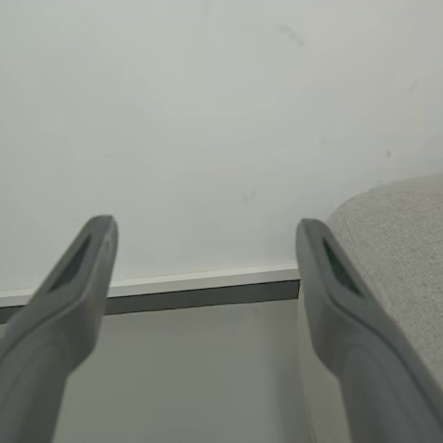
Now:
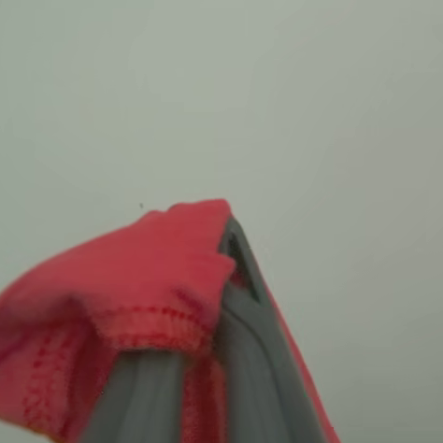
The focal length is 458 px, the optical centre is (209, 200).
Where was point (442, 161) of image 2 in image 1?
out of view
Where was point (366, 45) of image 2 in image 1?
out of view
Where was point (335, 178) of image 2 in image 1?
out of view
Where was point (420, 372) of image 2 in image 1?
out of view
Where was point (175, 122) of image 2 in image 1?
out of view
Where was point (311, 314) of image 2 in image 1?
out of view
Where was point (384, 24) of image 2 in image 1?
out of view
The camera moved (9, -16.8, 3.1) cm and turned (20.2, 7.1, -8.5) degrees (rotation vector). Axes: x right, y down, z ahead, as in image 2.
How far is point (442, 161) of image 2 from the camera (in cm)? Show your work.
Match in image 1: out of view, so can't triangulate
Estimated depth ≈ 56.7 cm
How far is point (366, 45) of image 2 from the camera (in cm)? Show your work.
Match in image 1: out of view, so can't triangulate
Estimated depth ≈ 53.9 cm
